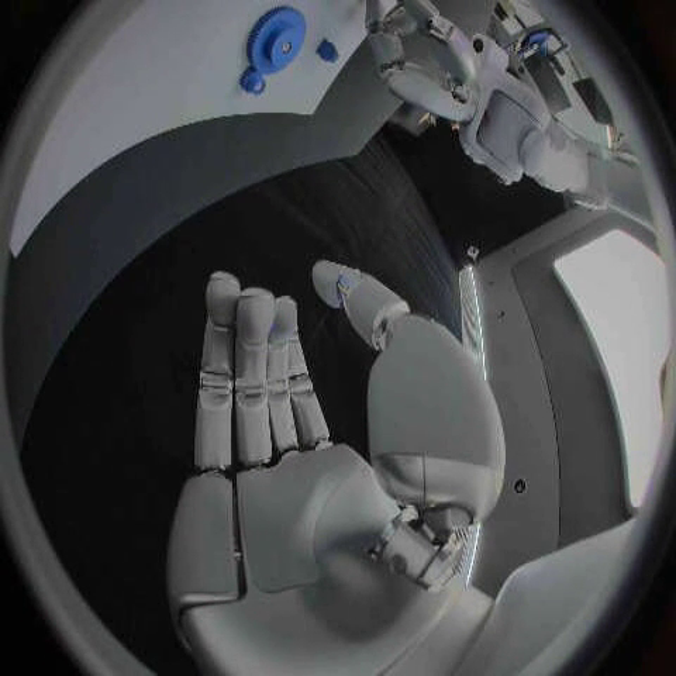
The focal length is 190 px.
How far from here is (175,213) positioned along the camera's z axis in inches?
7.33

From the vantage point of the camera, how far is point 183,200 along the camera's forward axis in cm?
18.4

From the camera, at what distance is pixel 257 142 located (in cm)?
21.7
